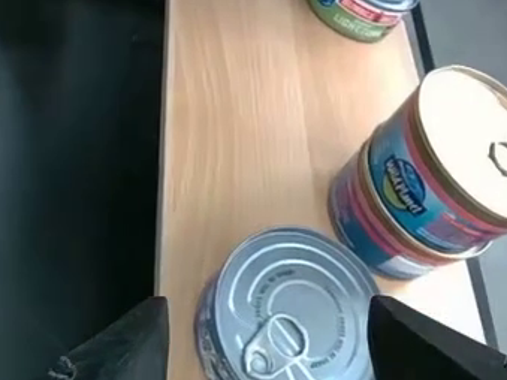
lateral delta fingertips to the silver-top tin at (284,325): Should be 1.1 centimetres right.
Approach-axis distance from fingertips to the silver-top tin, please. 8.5 centimetres or so.
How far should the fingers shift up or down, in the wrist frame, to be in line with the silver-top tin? I'd say 5.2 centimetres down.
